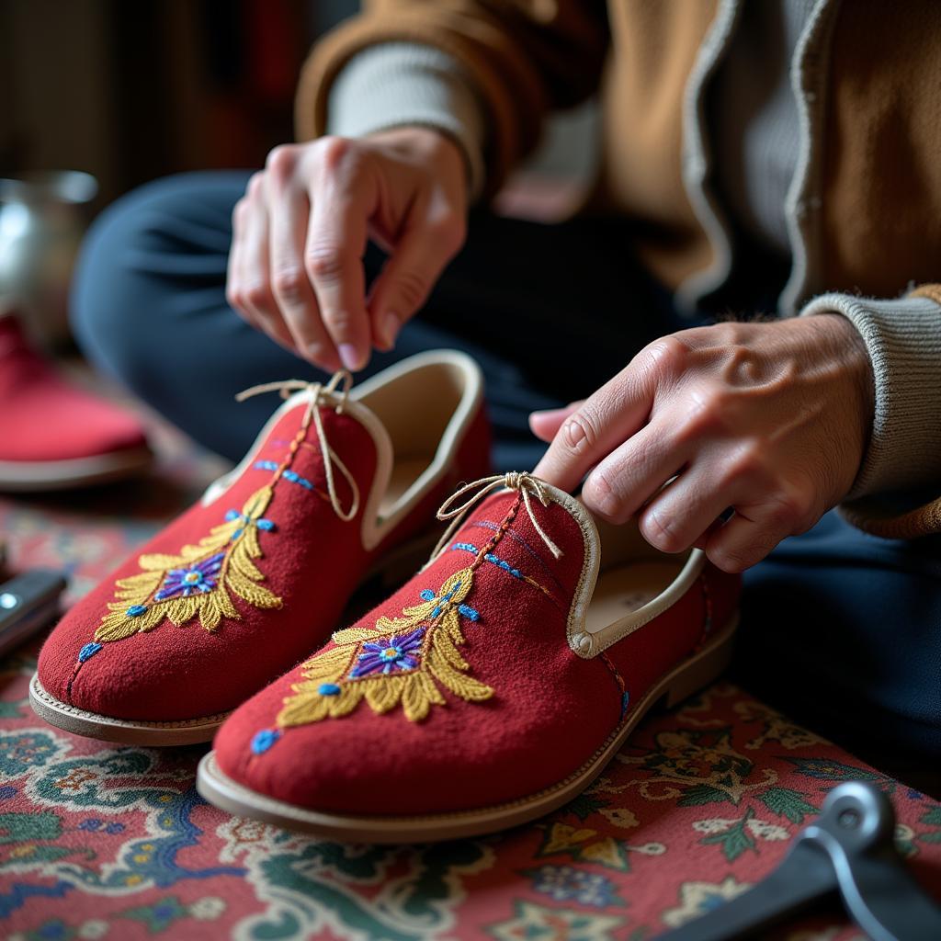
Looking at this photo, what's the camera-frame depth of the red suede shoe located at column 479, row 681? 21.2 inches.
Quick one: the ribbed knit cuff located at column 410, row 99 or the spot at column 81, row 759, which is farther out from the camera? The ribbed knit cuff located at column 410, row 99.
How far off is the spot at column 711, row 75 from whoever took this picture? 28.2 inches.
